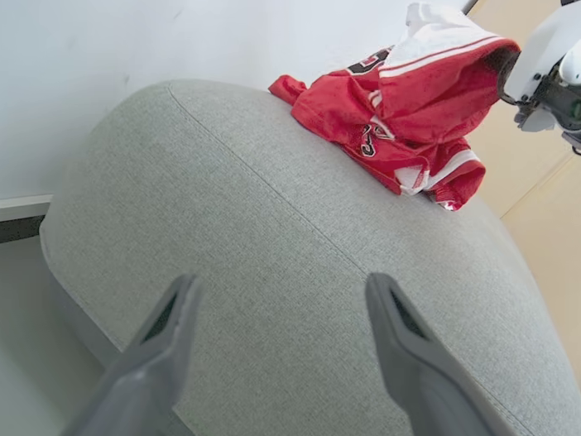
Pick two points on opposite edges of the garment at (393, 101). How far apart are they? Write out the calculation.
Real size ~ 16.9 cm
Edges: (359, 163), (446, 7)
Size in the image = sqrt((446 - 359)**2 + (163 - 7)**2) = 179 px
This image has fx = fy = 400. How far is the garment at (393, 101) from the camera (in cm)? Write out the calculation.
Depth = focal length * real size / size in the image = 400 * 16.9 / 179 = 37.8 cm
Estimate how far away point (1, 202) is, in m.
0.494
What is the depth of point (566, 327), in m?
1.337
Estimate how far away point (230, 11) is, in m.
0.561
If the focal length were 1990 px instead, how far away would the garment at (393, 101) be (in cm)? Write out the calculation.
Depth = focal length * real size / size in the image = 1990 * 16.9 / 179 = 187.9 cm
